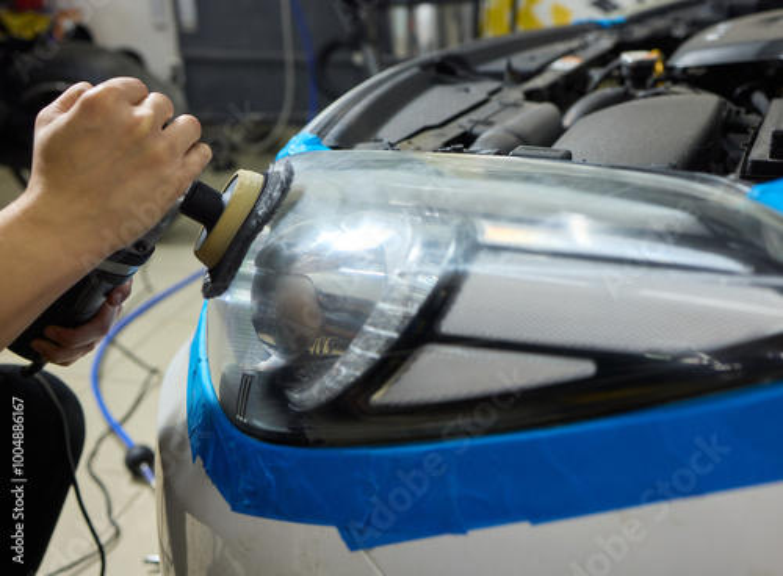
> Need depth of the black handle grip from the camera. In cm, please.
Approximately 71.9 centimeters
